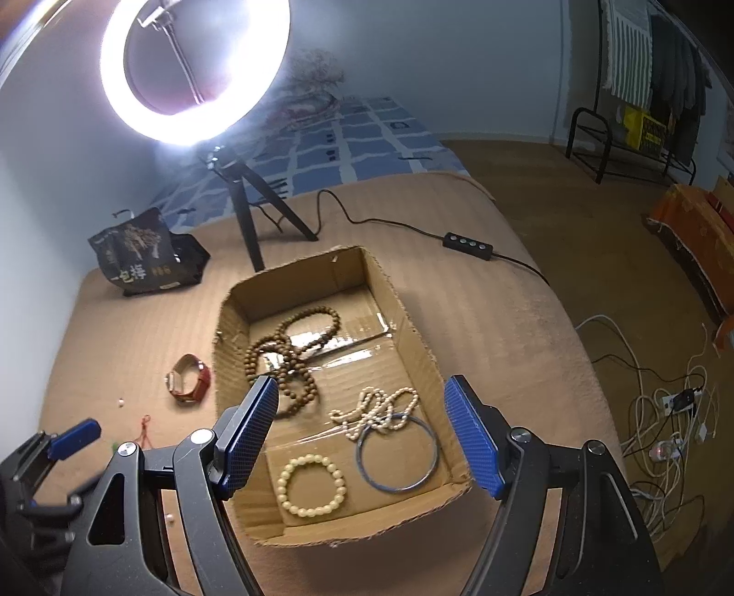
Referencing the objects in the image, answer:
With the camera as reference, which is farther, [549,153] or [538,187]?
[549,153]

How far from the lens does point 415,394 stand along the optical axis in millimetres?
250

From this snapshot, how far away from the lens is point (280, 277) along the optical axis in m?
0.31

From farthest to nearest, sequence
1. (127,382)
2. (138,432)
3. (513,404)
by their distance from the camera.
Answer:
(127,382) → (138,432) → (513,404)

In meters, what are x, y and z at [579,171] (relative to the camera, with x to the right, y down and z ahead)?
(1.263, -0.772, 1.130)

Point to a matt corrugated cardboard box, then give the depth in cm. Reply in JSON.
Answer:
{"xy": [415, 342], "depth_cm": 23.3}

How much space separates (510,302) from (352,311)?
7.44 inches

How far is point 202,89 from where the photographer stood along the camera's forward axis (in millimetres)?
203

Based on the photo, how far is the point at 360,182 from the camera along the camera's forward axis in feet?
1.72

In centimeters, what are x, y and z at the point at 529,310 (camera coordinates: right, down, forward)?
(20.1, 0.6, 29.5)

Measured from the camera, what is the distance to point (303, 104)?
839 mm

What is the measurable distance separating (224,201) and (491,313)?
0.63m

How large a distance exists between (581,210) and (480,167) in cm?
54.1

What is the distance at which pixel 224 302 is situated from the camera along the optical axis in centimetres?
28.0

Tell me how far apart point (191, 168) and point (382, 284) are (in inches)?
42.94

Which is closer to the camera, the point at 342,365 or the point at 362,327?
the point at 342,365

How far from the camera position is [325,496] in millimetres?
200

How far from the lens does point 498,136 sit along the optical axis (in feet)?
4.61
